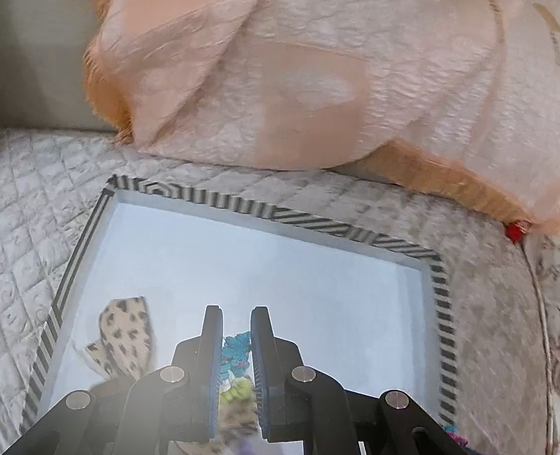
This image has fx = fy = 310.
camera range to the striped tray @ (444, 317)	255 mm
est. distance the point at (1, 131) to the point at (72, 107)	136 mm
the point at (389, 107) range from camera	262 mm
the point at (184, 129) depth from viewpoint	297 mm
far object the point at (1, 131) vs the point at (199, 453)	the point at (1, 131)
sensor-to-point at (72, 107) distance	294 mm
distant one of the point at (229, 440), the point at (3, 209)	the point at (3, 209)
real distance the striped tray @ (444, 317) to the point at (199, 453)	240 mm
